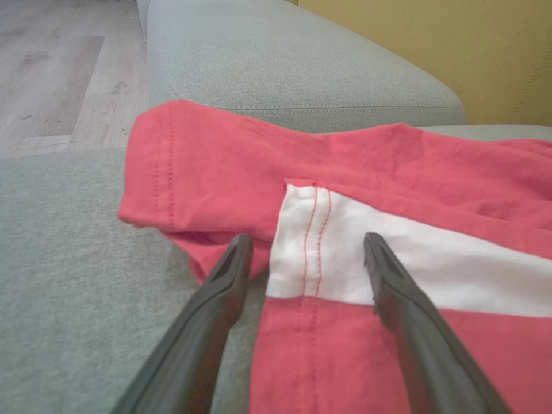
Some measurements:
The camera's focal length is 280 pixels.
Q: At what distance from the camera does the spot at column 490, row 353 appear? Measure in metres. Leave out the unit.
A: 0.083
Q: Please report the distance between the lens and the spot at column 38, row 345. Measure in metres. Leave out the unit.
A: 0.094
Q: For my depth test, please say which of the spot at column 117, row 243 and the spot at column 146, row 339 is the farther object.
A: spot at column 117, row 243
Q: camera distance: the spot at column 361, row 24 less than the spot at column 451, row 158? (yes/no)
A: No
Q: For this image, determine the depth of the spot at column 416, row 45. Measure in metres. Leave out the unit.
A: 0.672
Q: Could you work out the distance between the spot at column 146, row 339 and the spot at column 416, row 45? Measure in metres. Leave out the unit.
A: 0.827
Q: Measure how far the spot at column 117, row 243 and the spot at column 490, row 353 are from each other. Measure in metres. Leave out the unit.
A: 0.152
